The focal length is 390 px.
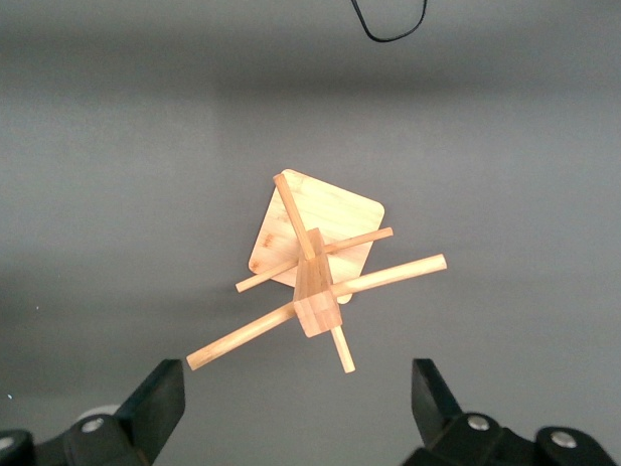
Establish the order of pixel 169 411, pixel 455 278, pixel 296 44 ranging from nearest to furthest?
pixel 169 411 → pixel 296 44 → pixel 455 278

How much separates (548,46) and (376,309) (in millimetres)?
457

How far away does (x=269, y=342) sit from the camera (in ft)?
1.971

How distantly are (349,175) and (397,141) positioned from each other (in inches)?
3.34

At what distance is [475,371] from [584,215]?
11.48 inches

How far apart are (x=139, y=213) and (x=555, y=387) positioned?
0.702 metres

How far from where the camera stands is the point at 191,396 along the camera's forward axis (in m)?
0.609

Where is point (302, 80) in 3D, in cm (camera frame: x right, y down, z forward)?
(-1.2, -21.9, 55.8)

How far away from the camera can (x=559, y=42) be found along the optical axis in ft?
1.812

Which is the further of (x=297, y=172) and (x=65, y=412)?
(x=65, y=412)

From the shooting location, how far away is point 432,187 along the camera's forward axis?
0.575m

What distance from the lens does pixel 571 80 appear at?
55.8 cm

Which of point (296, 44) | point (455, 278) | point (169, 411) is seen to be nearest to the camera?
point (169, 411)

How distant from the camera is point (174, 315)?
1.952 feet

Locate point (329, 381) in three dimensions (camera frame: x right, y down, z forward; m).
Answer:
(0.030, 0.234, 0.608)

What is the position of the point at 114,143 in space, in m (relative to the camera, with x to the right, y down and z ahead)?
(-0.285, -0.130, 0.567)

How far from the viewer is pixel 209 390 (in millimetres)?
608

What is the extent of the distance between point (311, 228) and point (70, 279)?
372 mm

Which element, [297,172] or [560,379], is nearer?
[297,172]

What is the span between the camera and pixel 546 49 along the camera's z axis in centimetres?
55.3

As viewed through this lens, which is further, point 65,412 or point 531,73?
point 65,412

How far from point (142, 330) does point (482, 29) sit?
67.1 cm

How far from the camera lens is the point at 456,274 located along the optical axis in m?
0.590
